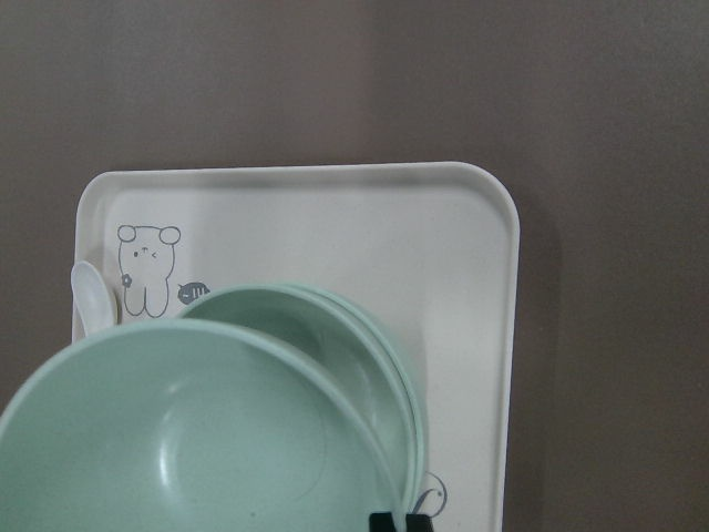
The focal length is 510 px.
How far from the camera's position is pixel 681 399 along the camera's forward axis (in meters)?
0.217

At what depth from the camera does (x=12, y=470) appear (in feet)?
0.583

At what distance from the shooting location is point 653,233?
22.1 centimetres

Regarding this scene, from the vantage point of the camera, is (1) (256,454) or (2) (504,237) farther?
(2) (504,237)

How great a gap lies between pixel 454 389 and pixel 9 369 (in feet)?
1.230

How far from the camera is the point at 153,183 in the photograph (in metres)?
0.346

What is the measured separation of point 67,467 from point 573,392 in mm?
213

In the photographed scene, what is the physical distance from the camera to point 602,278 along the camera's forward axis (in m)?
0.230

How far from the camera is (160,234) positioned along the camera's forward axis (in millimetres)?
346

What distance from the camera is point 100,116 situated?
0.374 meters

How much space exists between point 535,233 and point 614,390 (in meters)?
0.078

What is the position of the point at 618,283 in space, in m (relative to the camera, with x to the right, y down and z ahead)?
(0.117, 0.008, 0.227)

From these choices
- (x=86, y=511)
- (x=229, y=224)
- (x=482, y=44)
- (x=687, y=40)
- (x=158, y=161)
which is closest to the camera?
(x=86, y=511)

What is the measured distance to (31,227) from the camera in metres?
0.410

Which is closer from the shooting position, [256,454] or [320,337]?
[256,454]

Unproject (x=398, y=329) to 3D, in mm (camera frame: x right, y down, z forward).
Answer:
(22, 35, 271)

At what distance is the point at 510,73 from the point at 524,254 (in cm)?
8.8

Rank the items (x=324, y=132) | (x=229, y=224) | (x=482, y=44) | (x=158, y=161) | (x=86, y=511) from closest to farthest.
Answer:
(x=86, y=511) → (x=482, y=44) → (x=324, y=132) → (x=229, y=224) → (x=158, y=161)

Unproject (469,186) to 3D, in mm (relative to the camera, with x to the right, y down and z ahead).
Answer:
(56, -38, 252)

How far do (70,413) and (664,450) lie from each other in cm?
24.1

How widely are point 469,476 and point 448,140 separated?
169mm

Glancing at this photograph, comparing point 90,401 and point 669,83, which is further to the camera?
point 669,83

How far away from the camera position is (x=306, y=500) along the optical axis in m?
0.202
